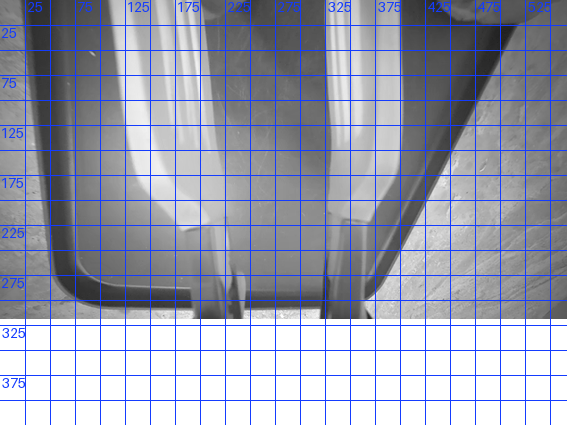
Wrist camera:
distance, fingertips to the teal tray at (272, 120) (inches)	4
